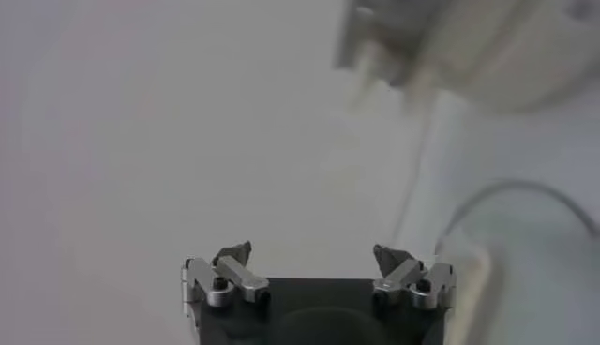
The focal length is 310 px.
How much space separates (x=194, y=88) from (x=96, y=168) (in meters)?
0.280

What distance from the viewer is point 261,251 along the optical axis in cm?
67.4

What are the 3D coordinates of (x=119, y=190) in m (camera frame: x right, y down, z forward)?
(-0.400, 0.038, 0.674)

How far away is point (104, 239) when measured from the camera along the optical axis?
0.679 meters

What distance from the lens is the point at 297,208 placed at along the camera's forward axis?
670 millimetres

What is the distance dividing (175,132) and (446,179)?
0.543 m

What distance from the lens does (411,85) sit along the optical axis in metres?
0.334

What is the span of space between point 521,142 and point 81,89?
80.6 cm

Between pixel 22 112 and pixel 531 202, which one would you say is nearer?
pixel 531 202

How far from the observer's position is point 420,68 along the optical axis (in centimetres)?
31.0

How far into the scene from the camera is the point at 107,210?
0.676m

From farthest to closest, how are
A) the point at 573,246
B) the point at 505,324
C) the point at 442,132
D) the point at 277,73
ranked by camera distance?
the point at 277,73
the point at 442,132
the point at 505,324
the point at 573,246

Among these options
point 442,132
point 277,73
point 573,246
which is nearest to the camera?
point 573,246

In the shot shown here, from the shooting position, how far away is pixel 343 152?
26.10 inches

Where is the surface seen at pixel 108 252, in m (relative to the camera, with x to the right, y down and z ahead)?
(-0.430, 0.176, 0.680)

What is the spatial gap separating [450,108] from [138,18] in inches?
25.85

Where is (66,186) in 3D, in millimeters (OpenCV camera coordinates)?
(-521, 28, 676)

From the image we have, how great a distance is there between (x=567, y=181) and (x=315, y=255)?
486mm

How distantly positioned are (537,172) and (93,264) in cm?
82.1

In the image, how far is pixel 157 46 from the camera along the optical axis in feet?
2.158

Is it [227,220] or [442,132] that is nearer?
[442,132]

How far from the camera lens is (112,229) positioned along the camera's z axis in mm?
678
